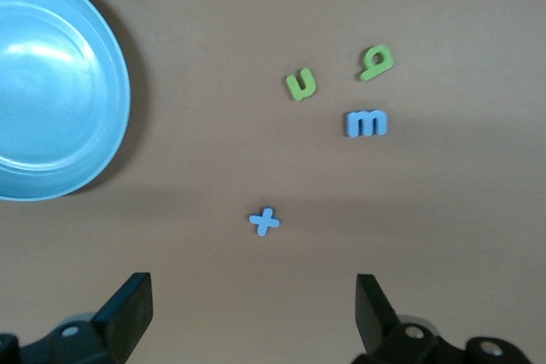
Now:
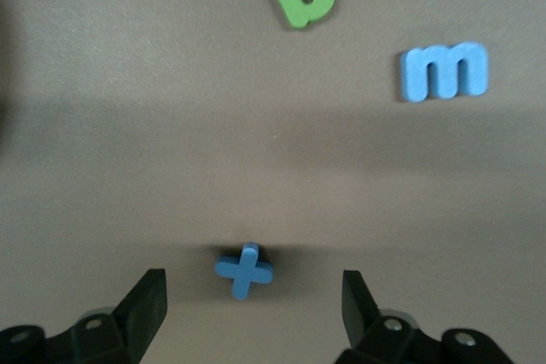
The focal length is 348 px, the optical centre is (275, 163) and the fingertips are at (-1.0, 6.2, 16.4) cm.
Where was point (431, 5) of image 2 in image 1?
[361, 91]
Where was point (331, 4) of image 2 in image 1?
[313, 90]
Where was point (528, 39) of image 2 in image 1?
[406, 109]
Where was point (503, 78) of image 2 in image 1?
[394, 127]
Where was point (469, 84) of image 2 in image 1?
[378, 129]
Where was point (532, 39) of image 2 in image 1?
[407, 109]
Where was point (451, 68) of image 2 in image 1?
[370, 122]
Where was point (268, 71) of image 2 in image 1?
[282, 120]
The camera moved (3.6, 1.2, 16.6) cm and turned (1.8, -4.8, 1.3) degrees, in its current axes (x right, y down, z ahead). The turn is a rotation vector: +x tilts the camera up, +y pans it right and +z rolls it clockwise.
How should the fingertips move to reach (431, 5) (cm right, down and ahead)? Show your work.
Match in image 1: (361, 91)
Lens distortion: small
Without the rotation = (361, 91) rotated by (-1.8, 4.8, -1.3) degrees = (390, 98)
Disparity in y = 98 - 5 = 93 px
Pixels from centre = 98 - 163 = -65 px
Depth = (focal length * move down - pixels from centre * move ahead) / disparity = (348 * 1.2 - (-65) * 16.6) / 93 = (417.6 - (-1079)) / 93 = 1496.6 / 93 = 16.1 cm
Right of the camera = (x - centre x) * depth / focal length = (431 - 275) * 16.1 / 348 = 7.2 cm
Down from the camera = (y - centre y) * depth / focal length = (5 - 163) * 16.1 / 348 = -7.3 cm
From the fingertips = (right, down, depth) - fingertips = (7.2, -7.3, 16.1) - (-1.0, 6.2, 16.4) = (8.2, -13.5, -0.3) cm
Would closing now pinch that exact spot? no
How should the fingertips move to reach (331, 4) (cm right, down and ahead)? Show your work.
Match in image 1: (313, 90)
Lens distortion: small
Without the rotation = (313, 90) rotated by (-1.8, 4.8, -1.3) degrees = (341, 99)
Disparity in y = 99 - 4 = 95 px
Pixels from centre = 99 - 163 = -64 px
Depth = (focal length * move down - pixels from centre * move ahead) / disparity = (348 * 1.2 - (-64) * 16.6) / 95 = (417.6 - (-1062.4)) / 95 = 1480 / 95 = 15.6 cm
Right of the camera = (x - centre x) * depth / focal length = (331 - 275) * 15.6 / 348 = 2.5 cm
Down from the camera = (y - centre y) * depth / focal length = (4 - 163) * 15.6 / 348 = -7.1 cm
From the fingertips = (right, down, depth) - fingertips = (2.5, -7.1, 15.6) - (-1.0, 6.2, 16.4) = (3.5, -13.3, -0.8) cm
Would closing now pinch that exact spot? no
